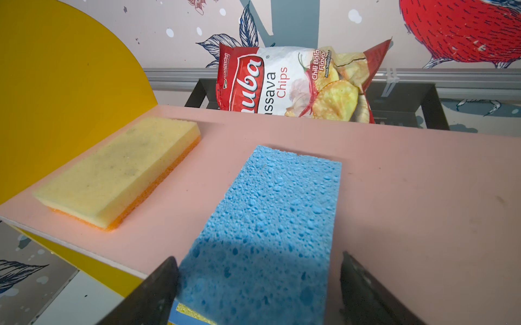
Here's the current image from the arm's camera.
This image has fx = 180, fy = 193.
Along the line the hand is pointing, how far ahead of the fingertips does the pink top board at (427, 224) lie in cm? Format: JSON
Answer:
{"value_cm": 2.9}
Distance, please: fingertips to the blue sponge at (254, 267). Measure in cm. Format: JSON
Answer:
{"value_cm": 0.4}
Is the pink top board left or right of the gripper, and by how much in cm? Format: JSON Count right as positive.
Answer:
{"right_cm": 11.1}
